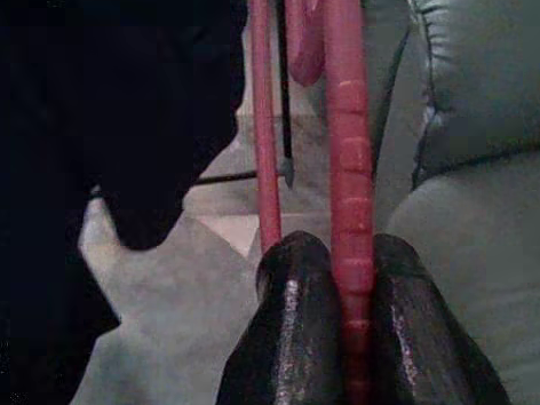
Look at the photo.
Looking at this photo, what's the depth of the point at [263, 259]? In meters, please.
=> 0.086 m
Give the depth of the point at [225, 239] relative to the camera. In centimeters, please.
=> 96.8 cm
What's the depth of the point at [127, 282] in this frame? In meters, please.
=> 0.909 m
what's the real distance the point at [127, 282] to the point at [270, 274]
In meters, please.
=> 0.886 m
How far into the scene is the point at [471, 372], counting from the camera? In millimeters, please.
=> 59 mm
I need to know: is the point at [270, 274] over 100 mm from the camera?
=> No
